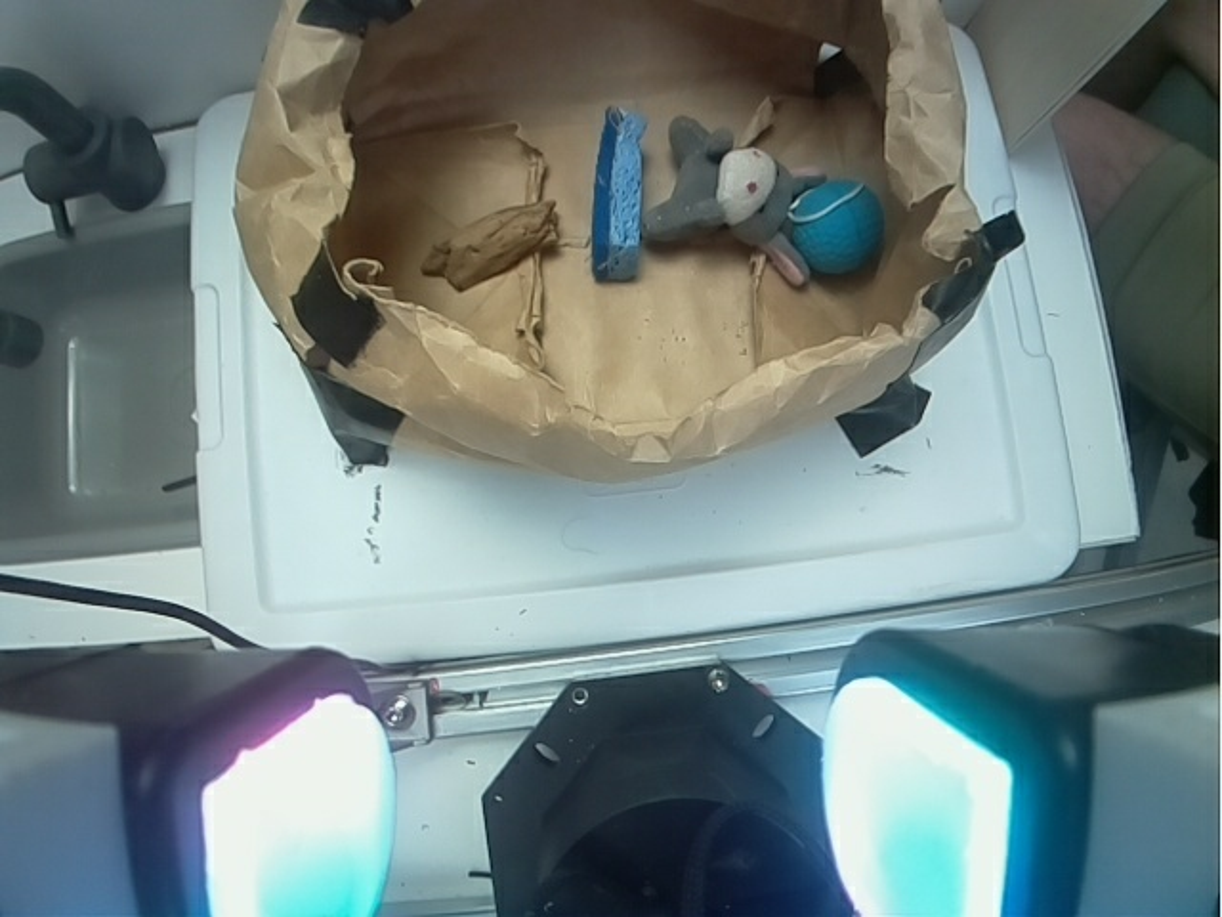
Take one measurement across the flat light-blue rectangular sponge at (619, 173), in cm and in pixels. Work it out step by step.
Actual size ~ 7.8 cm
Opposite edges: (613, 280), (623, 109)
Size in pixels = sqrt((623 - 613)**2 + (280 - 109)**2) = 171 px
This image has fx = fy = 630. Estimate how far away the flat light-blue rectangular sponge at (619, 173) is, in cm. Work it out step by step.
Distance = focal length * actual size / size in pixels = 630 * 7.8 / 171 = 28.7 cm
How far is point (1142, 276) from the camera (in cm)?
39.1
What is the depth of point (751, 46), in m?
0.293
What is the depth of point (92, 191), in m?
0.311
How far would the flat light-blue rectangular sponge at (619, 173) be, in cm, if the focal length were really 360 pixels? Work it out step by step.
Distance = focal length * actual size / size in pixels = 360 * 7.8 / 171 = 16.4 cm
